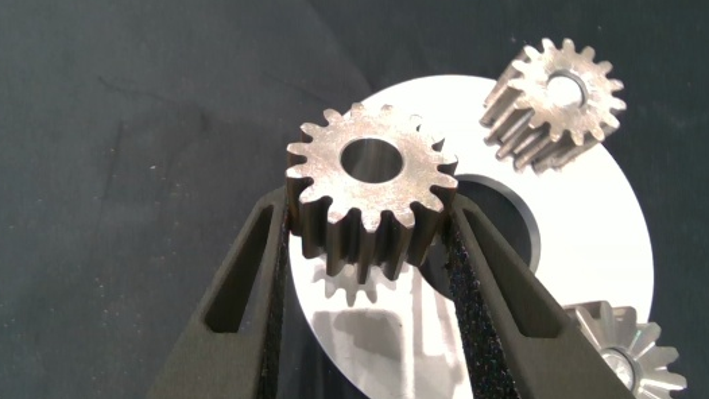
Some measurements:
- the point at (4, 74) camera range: 17.5 cm
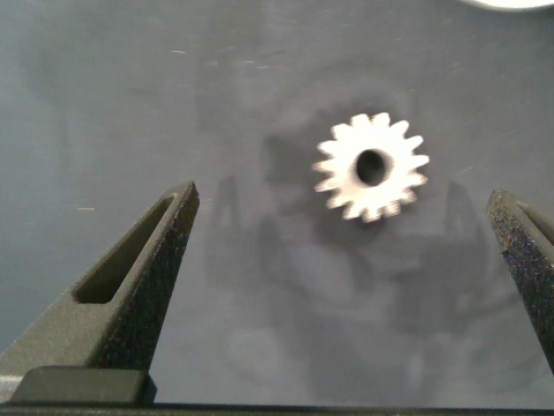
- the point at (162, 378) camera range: 20.0 cm
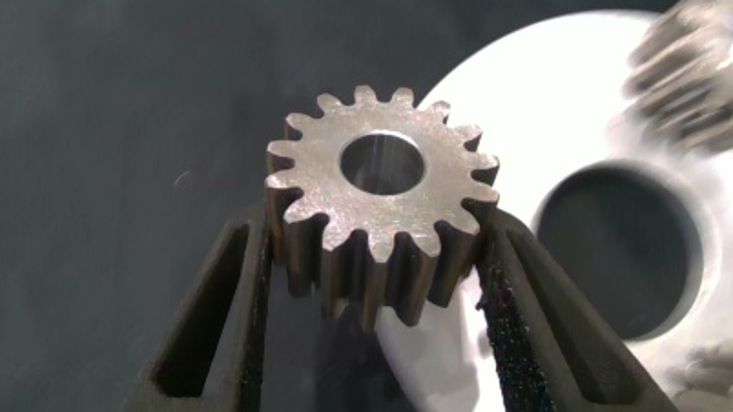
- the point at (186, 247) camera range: 17.3 cm
